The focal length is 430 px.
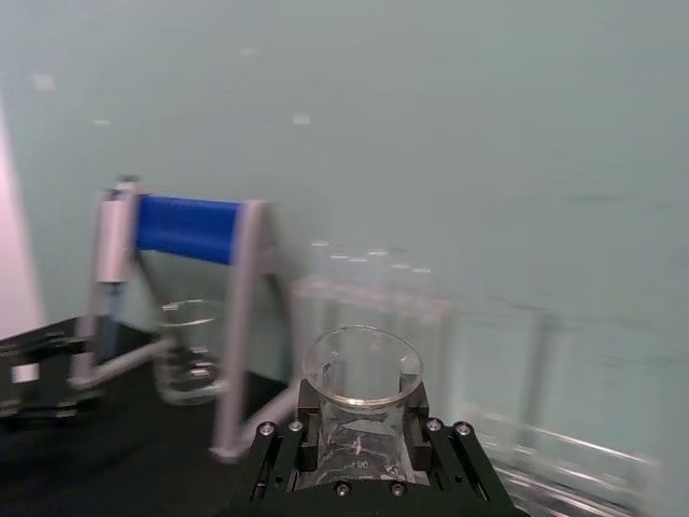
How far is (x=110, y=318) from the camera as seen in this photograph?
0.555 m

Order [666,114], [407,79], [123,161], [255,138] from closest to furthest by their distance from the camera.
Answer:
[666,114], [407,79], [255,138], [123,161]

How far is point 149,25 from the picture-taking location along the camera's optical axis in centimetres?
58.6

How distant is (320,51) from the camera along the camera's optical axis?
456mm

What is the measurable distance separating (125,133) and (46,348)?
0.388 meters

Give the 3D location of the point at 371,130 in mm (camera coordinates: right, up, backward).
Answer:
(32, 134, -444)

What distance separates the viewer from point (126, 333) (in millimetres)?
754

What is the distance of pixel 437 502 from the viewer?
0.323ft

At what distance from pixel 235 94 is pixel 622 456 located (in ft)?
1.860

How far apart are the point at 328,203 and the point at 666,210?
0.318 m

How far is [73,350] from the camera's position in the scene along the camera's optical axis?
17.00 inches

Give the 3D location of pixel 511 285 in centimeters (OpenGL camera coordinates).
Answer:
(16.2, -2.6, -40.2)

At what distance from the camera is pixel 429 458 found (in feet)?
0.444

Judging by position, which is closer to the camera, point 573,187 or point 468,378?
point 573,187

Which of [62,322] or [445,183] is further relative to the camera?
[62,322]

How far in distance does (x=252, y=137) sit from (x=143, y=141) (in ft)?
0.743

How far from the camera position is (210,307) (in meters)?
0.591
